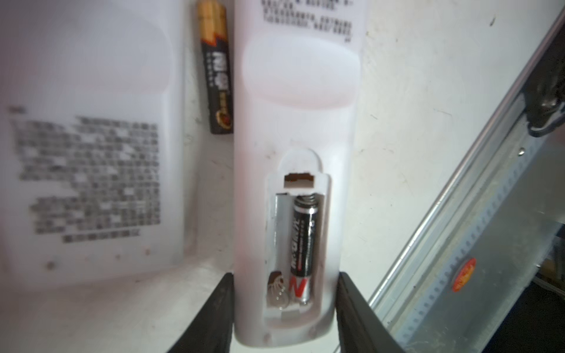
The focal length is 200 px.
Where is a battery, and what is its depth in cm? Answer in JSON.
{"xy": [305, 218], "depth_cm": 7.9}
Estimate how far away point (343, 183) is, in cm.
8.0
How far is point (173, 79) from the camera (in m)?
0.06
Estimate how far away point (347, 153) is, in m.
0.08
